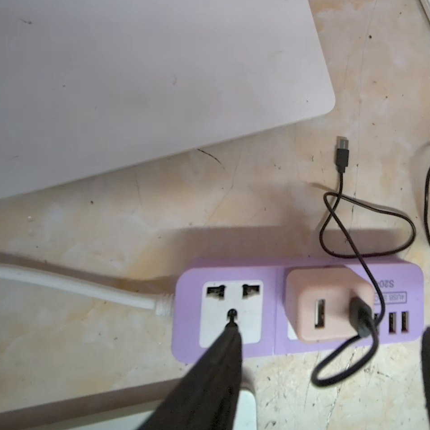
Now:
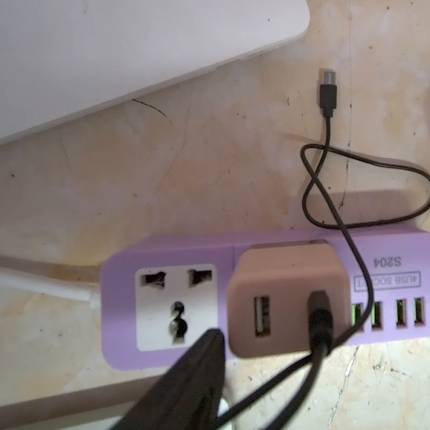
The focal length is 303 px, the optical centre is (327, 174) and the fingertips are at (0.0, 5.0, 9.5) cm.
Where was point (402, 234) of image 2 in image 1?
[393, 263]
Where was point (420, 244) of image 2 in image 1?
[407, 271]
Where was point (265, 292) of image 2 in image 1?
[322, 296]
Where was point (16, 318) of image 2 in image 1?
[79, 323]
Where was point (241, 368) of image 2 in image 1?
[263, 369]
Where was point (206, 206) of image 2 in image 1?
[245, 235]
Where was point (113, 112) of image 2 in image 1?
[180, 157]
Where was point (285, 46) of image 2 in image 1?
[315, 118]
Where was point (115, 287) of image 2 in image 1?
[186, 296]
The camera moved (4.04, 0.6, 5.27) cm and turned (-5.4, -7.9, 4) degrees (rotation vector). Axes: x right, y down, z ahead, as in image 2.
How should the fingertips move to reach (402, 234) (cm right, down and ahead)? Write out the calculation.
Same point in image 1: (393, 263)
Lens distortion: small
With the camera's turn undone = (393, 263) rotated by (5.4, 7.9, -4) degrees = (442, 229)
Disparity in x = 442 − 402 = 40 px
Pixels from centre = 442 − 327 = 115 px
Depth = (focal length × move right − pixels from centre × move ahead) / disparity = (303 × 4.04 − 115 × 5.27) / 40 = (1224.12 − 606.05) / 40 = 618.07 / 40 = 15.5 cm
Right of the camera = (x − centre x) × depth / focal length = (402 − 327) × 15.5 / 303 = 3.8 cm
Down from the camera = (y − centre y) × depth / focal length = (234 − 174) × 15.5 / 303 = 3.1 cm
Offset = (right, down, depth) − fingertips = (3.8, 3.1, 15.5) − (0.0, 5.0, 9.5) = (3.8, -1.9, 6.0) cm
Between the fingers? no
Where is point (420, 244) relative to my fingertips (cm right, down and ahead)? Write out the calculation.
Same point in image 1: (407, 271)
Lens distortion: small
With the camera's turn undone = (407, 271) rotated by (5.4, 7.9, -4) degrees = (457, 237)
Disparity in x = 457 − 420 = 37 px
Pixels from centre = 457 − 327 = 130 px
Depth = (focal length × move right − pixels from centre × move ahead) / disparity = (303 × 4.04 − 130 × 5.27) / 37 = (1224.12 − 685.1) / 37 = 539.02 / 37 = 14.6 cm
Right of the camera ≈ 4.5 cm
Down from the camera ≈ 3.2 cm
Offset = (right, down, depth) − fingertips = (4.5, 3.2, 14.6) − (0.0, 5.0, 9.5) = (4.5, -1.8, 5.1) cm
Between the fingers? no
